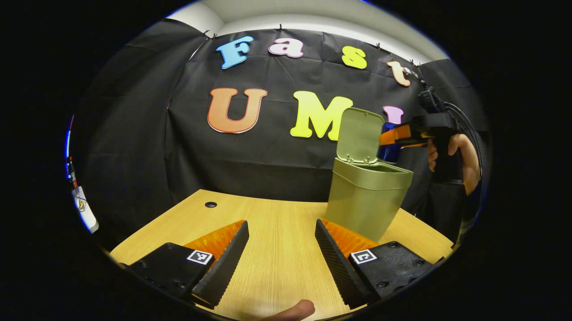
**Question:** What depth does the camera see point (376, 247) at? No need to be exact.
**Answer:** Approximately 0.07 m.

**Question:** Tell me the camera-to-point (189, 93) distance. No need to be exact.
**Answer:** Approximately 0.56 m.

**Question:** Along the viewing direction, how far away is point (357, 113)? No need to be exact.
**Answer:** Maybe 0.37 m.

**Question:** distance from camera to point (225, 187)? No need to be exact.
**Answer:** Looks like 0.65 m.

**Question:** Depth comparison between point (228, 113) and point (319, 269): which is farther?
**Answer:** It's point (228, 113).

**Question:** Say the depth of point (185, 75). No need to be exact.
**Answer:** Estimated at 0.55 m.

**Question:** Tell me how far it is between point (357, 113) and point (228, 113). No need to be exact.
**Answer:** The distance is about 0.56 m.

